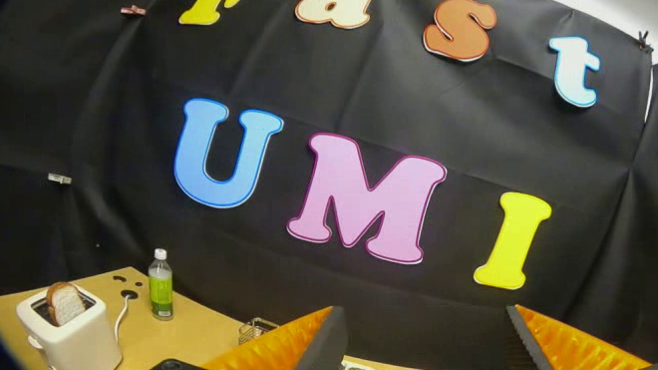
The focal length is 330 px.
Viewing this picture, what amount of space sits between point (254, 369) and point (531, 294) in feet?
2.927

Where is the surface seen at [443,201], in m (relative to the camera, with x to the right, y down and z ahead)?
(0.281, 0.049, 0.775)

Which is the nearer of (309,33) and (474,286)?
(474,286)

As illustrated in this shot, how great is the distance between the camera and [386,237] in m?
0.796

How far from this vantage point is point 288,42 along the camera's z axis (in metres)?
0.867

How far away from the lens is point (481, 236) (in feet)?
2.481

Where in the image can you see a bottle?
(161, 285)

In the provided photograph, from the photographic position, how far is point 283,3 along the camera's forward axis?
878mm

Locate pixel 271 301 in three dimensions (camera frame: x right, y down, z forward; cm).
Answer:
(-17.8, 35.9, 84.8)

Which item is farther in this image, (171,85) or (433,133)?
(171,85)

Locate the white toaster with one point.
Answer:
[75, 349]

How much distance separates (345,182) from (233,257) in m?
0.397

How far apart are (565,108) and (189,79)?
44.58 inches

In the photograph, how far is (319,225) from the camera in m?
0.827

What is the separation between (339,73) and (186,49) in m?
0.559

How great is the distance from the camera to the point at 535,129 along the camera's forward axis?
74.0 centimetres

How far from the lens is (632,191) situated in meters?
0.652

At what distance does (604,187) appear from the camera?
2.265 ft
